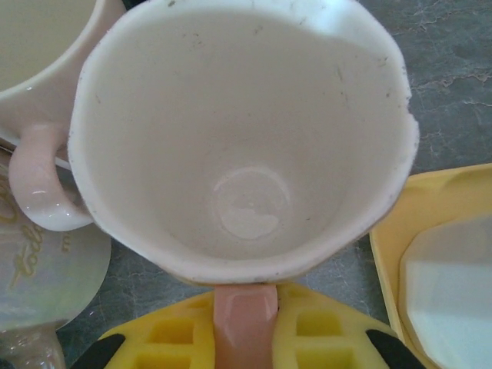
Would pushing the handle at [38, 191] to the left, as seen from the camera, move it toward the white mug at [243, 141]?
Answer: no
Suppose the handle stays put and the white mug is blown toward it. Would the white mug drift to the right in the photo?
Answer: no
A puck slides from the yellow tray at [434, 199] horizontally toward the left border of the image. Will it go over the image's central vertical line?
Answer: yes
